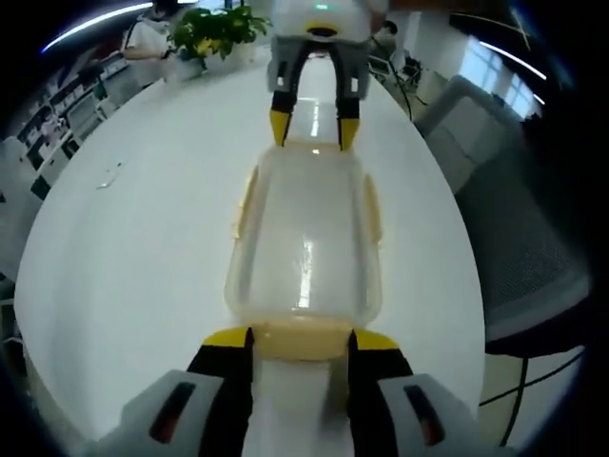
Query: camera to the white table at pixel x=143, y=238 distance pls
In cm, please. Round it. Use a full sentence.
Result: Along the camera's viewing axis, the white table at pixel x=143, y=238 is 18 cm out.
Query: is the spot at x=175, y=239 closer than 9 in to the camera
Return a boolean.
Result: True
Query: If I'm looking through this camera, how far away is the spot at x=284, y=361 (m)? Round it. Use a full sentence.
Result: From the viewpoint of this photo, the spot at x=284, y=361 is 0.13 m away.
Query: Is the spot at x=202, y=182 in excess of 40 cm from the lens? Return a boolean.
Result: False
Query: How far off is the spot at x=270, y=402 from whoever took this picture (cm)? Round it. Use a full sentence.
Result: Measured from the camera, the spot at x=270, y=402 is 12 cm away.
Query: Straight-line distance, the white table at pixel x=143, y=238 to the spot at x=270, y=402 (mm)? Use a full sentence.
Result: Going straight from the white table at pixel x=143, y=238 to the spot at x=270, y=402 covers 215 mm.
